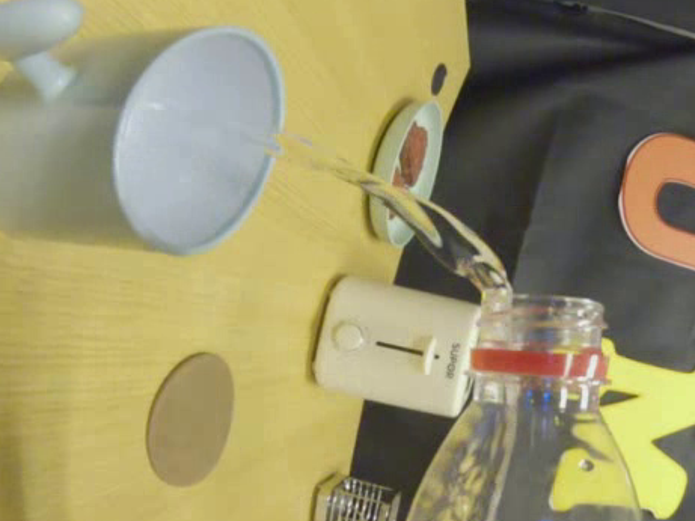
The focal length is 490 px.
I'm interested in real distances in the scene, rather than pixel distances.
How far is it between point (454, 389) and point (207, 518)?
0.242 meters

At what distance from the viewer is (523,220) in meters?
0.780

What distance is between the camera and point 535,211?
77.7cm

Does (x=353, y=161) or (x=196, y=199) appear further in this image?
(x=353, y=161)

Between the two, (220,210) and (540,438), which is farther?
(220,210)

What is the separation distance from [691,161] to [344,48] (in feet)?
2.434

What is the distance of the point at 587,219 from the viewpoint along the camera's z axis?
768 millimetres

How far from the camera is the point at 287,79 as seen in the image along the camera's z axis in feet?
0.956

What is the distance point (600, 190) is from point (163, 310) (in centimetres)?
76.4

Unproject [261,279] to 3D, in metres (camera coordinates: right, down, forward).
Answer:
(-0.059, 0.013, 0.338)

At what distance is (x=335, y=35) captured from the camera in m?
0.325

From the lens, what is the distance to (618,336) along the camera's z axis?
72.9 centimetres

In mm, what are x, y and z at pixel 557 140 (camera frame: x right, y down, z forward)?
(343, -254, 790)

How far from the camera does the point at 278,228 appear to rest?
0.347m

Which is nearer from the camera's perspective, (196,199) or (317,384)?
(196,199)

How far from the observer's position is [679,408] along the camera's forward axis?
696 millimetres

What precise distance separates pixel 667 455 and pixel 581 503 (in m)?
0.876
